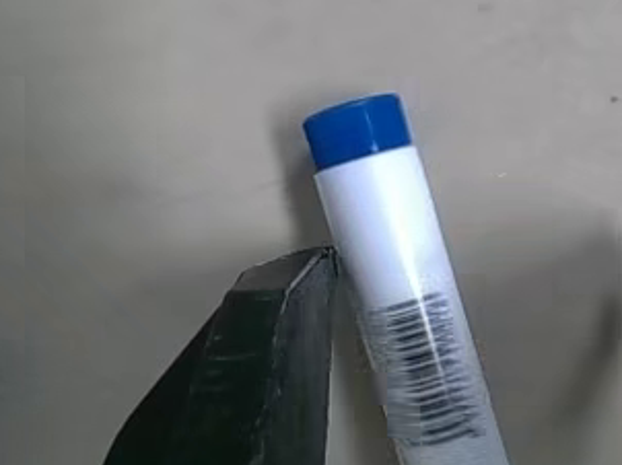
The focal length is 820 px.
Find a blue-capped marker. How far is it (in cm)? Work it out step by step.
Location: (415, 350)
Edges: (379, 394), (481, 364)
Span in the image = √((481 - 379)² + (394 - 364)²) = 106 px
Physical span ≈ 1.4 cm
Depth = focal length × physical span / span in the image = 820 × 1.4 / 106 = 10.8 cm
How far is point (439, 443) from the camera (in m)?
0.106
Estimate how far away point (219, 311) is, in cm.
8.0
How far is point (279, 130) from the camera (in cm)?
11.8
